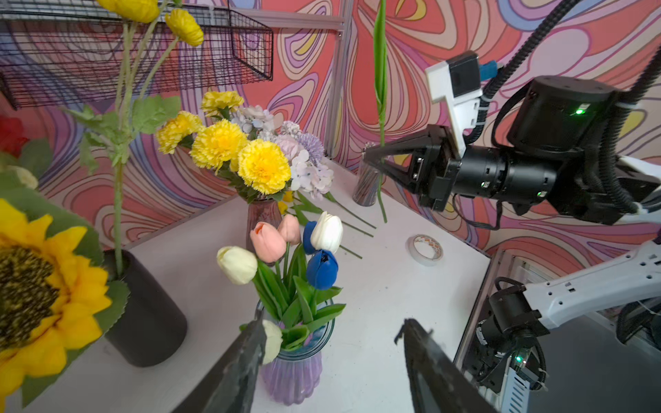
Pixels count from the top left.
Input: Compute the x-y correction (gripper frame, no approach) needed to point the gripper at the purple vase near 292,374.
Output: Go 5.7 cm left and 27.0 cm down.
Input: Compute the x-y correction (gripper frame, no approach) needed to point the gripper at the black vase near 148,334.
Output: Go 28.9 cm left and 24.9 cm down.
